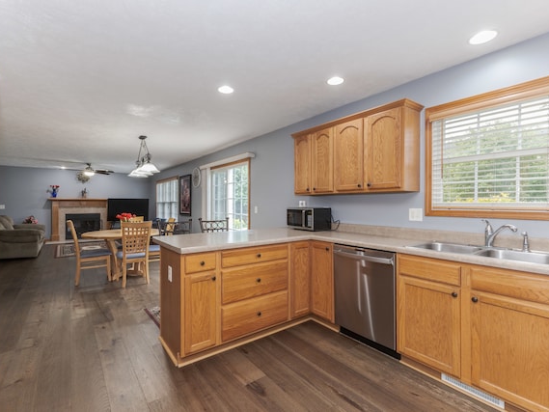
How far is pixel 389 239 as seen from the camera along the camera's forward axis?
2.63m

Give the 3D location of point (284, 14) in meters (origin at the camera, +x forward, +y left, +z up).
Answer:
(1.74, -0.06, 1.17)

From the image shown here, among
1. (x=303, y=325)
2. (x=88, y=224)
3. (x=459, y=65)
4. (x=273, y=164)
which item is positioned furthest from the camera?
(x=88, y=224)

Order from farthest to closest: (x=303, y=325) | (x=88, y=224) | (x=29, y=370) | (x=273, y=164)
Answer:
(x=88, y=224), (x=273, y=164), (x=303, y=325), (x=29, y=370)

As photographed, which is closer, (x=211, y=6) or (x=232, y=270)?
(x=211, y=6)

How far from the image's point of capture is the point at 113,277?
14.6 ft

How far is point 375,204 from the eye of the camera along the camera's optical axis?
304 centimetres

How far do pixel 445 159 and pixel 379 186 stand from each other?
23.2 inches

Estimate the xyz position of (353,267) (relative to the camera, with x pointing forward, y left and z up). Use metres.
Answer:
(2.48, -0.68, -0.54)

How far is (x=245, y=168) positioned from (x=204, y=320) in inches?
134

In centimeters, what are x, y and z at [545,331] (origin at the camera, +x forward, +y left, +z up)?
(155, -145, -67)

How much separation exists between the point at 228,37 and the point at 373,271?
6.80 ft

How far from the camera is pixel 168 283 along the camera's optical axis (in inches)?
91.8

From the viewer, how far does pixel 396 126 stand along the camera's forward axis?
8.29ft

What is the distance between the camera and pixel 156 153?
6.14 metres

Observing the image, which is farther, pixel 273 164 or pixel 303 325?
pixel 273 164

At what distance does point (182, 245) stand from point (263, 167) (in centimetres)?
263

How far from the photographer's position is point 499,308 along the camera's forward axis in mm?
1703

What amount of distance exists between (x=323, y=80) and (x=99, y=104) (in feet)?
8.21

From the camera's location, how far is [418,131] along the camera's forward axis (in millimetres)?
2623

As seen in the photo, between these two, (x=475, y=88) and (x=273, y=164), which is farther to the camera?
(x=273, y=164)

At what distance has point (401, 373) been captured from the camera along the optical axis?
6.83ft

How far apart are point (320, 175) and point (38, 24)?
2614 millimetres
